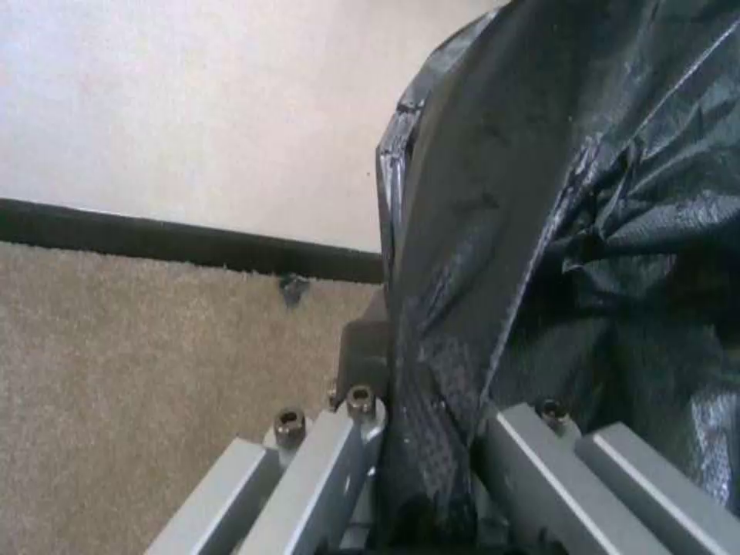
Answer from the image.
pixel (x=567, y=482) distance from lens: 72 mm
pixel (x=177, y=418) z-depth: 439 mm
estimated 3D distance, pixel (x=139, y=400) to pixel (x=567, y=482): 478 mm
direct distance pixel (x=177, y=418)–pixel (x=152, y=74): 282 mm
